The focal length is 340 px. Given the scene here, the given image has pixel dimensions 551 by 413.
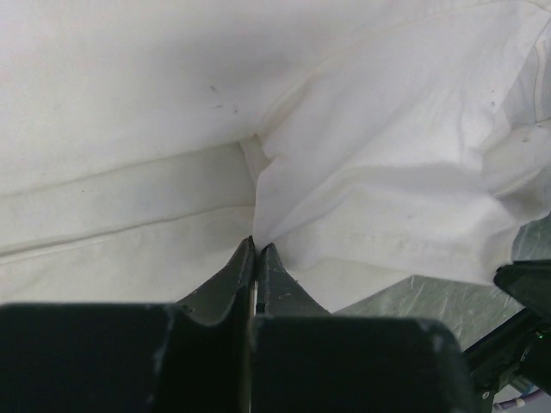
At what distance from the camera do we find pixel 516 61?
0.759ft

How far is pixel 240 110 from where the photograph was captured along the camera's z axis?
16.7 centimetres

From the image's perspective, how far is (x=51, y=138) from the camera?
13.9cm

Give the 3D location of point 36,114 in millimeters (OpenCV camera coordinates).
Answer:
(-96, -38, 134)

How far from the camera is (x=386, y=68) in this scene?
17.8cm

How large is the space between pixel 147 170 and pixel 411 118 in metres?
0.15

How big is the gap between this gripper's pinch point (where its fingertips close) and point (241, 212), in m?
0.04

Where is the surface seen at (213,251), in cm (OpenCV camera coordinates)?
(-3.3, 2.4, 18.6)

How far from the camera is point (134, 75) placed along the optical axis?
0.473 feet

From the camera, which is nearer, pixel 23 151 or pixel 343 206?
pixel 23 151

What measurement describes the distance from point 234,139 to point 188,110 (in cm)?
2.7

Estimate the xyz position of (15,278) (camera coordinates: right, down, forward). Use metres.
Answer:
(-0.116, 0.031, 0.149)

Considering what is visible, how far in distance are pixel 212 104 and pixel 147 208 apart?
5.9 cm

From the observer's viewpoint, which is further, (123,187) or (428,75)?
(428,75)

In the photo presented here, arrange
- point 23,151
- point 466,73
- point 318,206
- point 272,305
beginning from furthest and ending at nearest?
point 466,73 → point 318,206 → point 23,151 → point 272,305

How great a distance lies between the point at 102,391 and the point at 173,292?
163 millimetres

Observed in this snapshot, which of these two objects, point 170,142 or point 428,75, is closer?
point 170,142

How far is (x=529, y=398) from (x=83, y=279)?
539mm

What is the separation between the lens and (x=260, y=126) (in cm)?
17.1

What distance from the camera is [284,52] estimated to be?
0.547 feet

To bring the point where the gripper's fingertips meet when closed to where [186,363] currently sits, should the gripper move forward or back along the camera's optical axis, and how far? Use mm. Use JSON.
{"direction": "back", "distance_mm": 106}

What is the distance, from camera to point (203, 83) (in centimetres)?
15.7

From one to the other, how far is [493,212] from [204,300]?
203 mm

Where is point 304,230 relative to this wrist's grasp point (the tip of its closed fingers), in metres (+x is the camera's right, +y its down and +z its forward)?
(0.022, -0.006, 0.030)

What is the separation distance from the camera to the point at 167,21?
0.14 meters

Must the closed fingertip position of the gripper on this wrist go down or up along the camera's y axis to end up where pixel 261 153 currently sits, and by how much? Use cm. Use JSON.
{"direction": "up", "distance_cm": 4.6}

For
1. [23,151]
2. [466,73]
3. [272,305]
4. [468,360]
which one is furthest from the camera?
[468,360]
